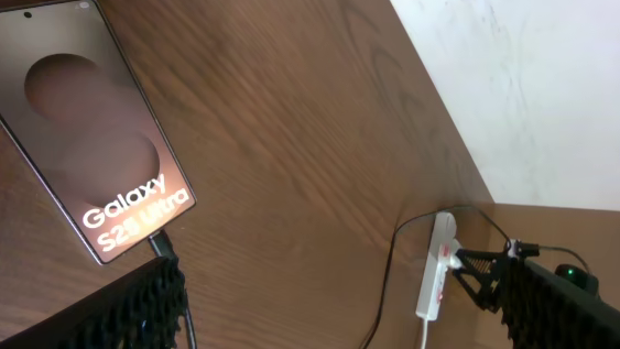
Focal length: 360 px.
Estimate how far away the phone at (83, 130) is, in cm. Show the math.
Physical size: about 15.9 cm
Opposite edges: (21, 7), (139, 240)
Size in pixels = sqrt((139 - 21)^2 + (240 - 7)^2) = 261 px
Depth = focal length * physical size / size in pixels = 360 * 15.9 / 261 = 21.9 cm
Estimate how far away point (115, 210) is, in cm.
24.2
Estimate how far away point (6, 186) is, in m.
0.204
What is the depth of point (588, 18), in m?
0.502
